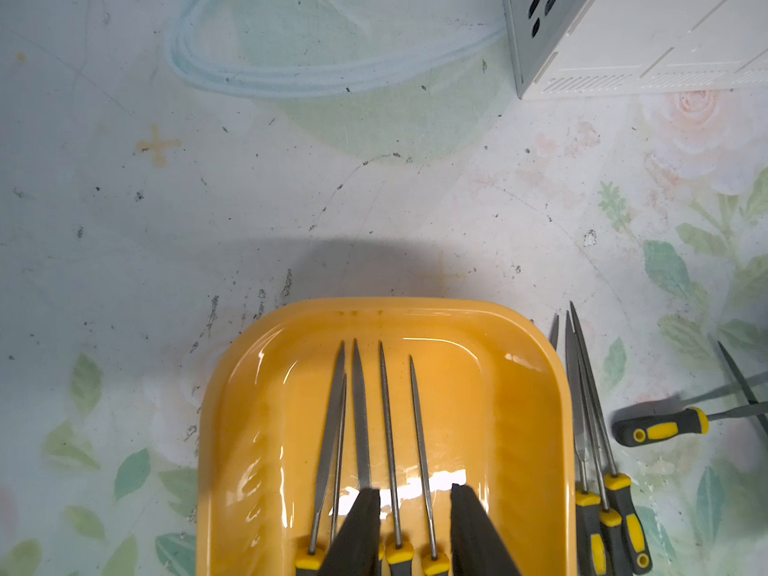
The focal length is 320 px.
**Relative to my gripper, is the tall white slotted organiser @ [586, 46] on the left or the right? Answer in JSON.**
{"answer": "right"}

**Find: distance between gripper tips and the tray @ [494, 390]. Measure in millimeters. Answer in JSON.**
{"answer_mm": 129}

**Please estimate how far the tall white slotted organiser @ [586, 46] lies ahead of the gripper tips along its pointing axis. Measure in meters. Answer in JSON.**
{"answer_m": 0.172}

